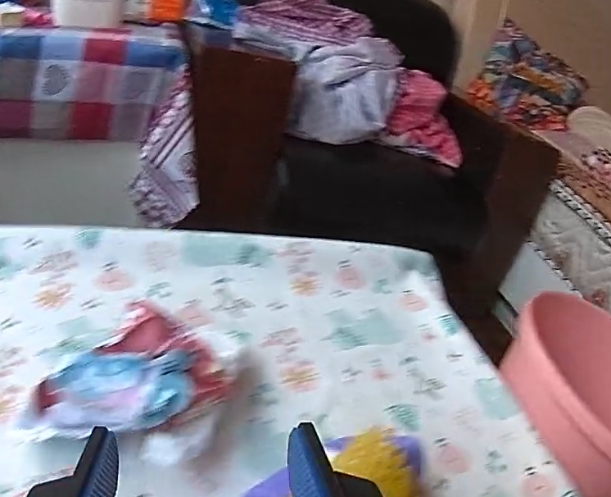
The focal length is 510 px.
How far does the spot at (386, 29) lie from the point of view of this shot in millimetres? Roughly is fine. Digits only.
1453
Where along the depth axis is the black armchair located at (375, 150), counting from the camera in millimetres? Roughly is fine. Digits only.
1186
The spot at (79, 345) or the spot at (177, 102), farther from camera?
spot at (177, 102)
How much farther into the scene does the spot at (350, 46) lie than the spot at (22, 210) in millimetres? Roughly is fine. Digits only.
285
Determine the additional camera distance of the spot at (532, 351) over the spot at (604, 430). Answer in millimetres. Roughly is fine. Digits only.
65
